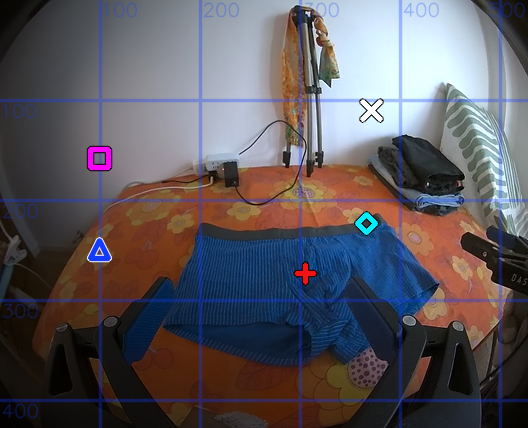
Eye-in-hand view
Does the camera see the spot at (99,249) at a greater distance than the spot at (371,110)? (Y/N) N
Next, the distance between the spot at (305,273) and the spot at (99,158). Roughly 78.3 centimeters in a straight line.
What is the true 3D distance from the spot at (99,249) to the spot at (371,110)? approx 86.3 centimeters
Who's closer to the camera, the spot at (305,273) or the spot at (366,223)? The spot at (305,273).
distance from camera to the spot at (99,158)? Close to 55.6 centimeters.
